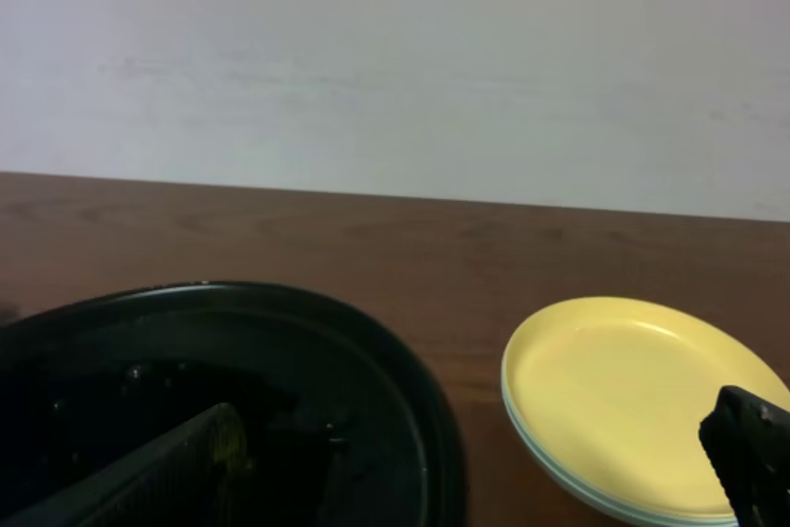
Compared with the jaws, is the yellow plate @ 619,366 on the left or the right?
right
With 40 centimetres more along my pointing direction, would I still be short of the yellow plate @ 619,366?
no
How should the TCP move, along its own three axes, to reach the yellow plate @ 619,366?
11.4 centimetres to the right, 14.5 centimetres down and 21.5 centimetres forward
